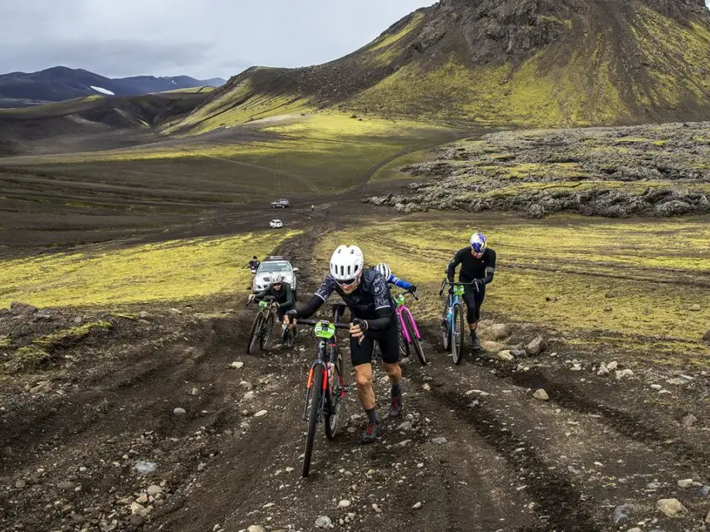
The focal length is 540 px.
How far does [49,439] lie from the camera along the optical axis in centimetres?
924

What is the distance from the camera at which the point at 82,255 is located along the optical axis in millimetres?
45704

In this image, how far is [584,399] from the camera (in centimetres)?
990

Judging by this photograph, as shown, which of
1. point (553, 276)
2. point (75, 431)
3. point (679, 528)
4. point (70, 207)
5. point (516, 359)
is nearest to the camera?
point (679, 528)

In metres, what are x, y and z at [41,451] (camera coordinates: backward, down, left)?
(-8.94, 2.91, 4.90)

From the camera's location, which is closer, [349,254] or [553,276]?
[349,254]

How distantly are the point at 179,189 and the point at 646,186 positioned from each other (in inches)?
2407

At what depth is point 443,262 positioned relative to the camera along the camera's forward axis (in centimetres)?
3073

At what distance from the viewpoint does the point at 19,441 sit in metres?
8.97

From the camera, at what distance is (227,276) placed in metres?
30.6

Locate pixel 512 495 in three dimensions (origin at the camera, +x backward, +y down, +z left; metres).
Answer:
(-7.01, 3.06, -2.10)

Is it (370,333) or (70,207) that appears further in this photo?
(70,207)

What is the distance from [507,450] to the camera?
27.1 feet

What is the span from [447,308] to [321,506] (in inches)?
279

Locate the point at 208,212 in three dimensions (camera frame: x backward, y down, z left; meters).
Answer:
(-66.22, -6.35, 17.32)

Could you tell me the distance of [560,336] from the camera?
529 inches

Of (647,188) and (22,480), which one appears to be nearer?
(22,480)

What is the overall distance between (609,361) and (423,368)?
421 cm

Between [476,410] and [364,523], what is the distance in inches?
147

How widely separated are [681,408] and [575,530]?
161 inches

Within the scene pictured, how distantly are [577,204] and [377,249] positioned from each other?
74.7 feet

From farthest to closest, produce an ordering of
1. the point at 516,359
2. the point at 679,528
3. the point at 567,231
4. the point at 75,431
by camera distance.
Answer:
1. the point at 567,231
2. the point at 516,359
3. the point at 75,431
4. the point at 679,528

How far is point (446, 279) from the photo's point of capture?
45.2ft
